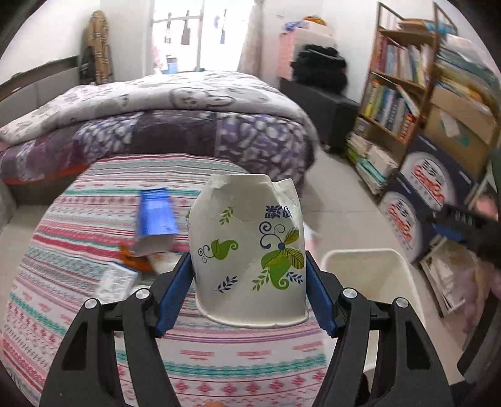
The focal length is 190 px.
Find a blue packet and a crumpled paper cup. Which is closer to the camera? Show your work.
Blue packet: at (156, 216), depth ≈ 27.0 cm
Crumpled paper cup: at (247, 250), depth ≈ 10.0 cm
Depths: 10.0 < 27.0
Answer: crumpled paper cup
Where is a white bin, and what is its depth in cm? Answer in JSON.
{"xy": [376, 275], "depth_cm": 35.0}
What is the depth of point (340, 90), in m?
1.416
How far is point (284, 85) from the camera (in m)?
1.848
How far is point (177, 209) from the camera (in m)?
0.346
